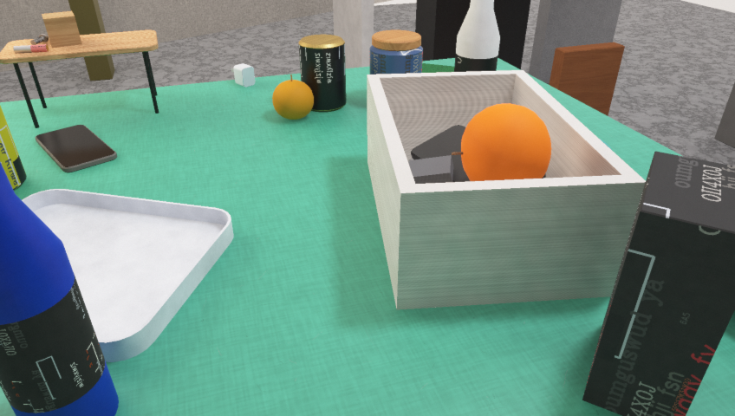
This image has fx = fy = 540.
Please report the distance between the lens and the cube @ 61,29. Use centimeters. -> Maybe 81.4 cm.
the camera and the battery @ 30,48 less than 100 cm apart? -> yes
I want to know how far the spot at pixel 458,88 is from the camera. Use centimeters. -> I'd say 68.2 cm.
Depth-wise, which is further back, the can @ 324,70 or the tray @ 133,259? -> It would be the can.
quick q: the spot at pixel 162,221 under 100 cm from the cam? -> yes
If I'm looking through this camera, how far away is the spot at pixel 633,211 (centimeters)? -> The spot at pixel 633,211 sits about 45.0 cm away.
